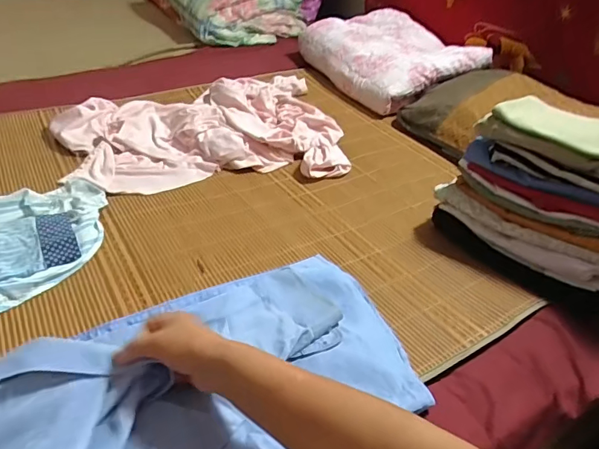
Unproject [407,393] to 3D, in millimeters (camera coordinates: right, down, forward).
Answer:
(119, 186, 520)

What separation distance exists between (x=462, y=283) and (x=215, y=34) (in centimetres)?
117.8

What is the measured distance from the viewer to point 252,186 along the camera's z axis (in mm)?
909

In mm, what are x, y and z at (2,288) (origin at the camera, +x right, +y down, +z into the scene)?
(-384, 83, 608)

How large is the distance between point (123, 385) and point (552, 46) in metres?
1.22

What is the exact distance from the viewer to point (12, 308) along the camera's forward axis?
603 millimetres

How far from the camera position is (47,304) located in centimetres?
61.5

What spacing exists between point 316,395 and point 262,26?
1.43 metres

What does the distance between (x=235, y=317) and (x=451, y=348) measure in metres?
0.28

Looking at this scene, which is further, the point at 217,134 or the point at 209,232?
the point at 217,134

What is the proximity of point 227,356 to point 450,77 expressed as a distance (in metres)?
1.05

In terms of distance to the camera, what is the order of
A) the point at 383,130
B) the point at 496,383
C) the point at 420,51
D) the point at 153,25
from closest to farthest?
the point at 496,383, the point at 383,130, the point at 420,51, the point at 153,25

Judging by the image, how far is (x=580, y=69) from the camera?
1125mm

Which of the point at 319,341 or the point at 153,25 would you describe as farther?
the point at 153,25

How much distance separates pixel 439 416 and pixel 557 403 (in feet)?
0.49

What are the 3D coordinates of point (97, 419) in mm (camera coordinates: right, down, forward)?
(-193, 186, 451)

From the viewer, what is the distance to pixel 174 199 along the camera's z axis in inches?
33.53

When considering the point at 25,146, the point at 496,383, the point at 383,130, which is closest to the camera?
the point at 496,383

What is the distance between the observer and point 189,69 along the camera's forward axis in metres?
1.38

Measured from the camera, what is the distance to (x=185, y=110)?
3.349 feet

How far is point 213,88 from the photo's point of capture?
1.19 m

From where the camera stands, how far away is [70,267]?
0.66 metres

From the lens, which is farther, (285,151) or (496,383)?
(285,151)
